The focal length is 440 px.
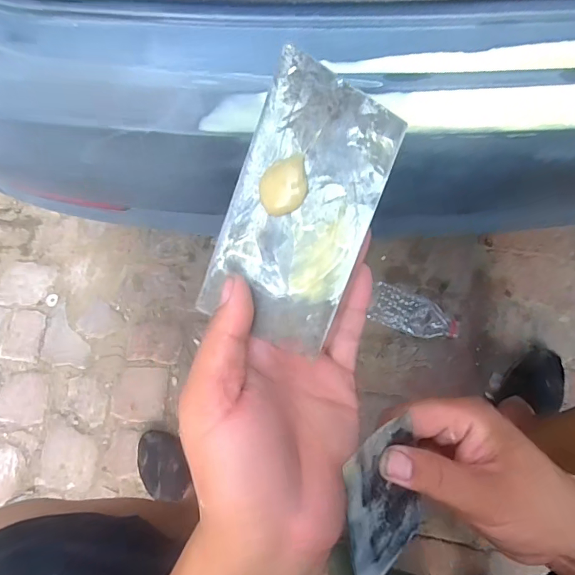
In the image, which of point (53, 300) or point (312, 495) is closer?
point (312, 495)

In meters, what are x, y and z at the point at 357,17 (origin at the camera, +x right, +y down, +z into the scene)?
(0.054, -0.208, 0.336)

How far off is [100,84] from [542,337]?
3.026 feet

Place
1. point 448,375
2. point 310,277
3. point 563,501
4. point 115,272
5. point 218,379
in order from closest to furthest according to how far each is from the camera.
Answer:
point 218,379
point 310,277
point 563,501
point 448,375
point 115,272

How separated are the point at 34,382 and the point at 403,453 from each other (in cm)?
86.7

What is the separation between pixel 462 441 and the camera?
281mm

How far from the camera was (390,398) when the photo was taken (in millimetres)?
888

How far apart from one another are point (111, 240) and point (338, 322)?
884 millimetres

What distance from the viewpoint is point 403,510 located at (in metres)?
0.297

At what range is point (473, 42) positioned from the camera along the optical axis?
33.3cm

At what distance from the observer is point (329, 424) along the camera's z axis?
0.754 feet

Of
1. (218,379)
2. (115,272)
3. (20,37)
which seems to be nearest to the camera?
(218,379)

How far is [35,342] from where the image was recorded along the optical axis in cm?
92.4

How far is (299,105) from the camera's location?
0.723 ft

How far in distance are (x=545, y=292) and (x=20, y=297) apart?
45.17 inches

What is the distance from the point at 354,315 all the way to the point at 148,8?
288 mm

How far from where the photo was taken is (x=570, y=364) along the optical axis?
892 millimetres

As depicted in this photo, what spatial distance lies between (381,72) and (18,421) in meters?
0.920

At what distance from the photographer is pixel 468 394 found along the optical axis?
881mm

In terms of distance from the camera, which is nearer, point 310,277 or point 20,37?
point 310,277

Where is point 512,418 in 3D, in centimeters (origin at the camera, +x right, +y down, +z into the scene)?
(39.8, 23.1, 76.8)

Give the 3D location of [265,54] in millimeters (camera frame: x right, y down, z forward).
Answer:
(-17, -182, 339)

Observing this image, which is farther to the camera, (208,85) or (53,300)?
(53,300)
